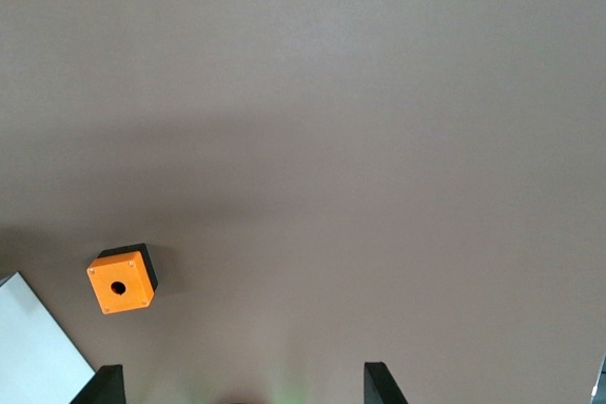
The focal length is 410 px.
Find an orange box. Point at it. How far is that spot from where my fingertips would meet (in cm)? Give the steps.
Where the fingertips would meet: at (244, 369), depth ≈ 16.4 cm
Orange box: at (122, 276), depth ≈ 58.8 cm
Ahead = object depth − fingertip depth = 58.8 − 16.4 = 42.4 cm
Right of the fingertips ≈ -20.4 cm
Down from the fingertips ≈ 2.1 cm
Total distance = √(ahead² + right² + down²) = √(42.4² + (-20.4)² + 2.1²) = 47.1 cm
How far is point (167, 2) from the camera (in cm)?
51.9
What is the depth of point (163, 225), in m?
0.628
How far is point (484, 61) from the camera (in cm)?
55.2
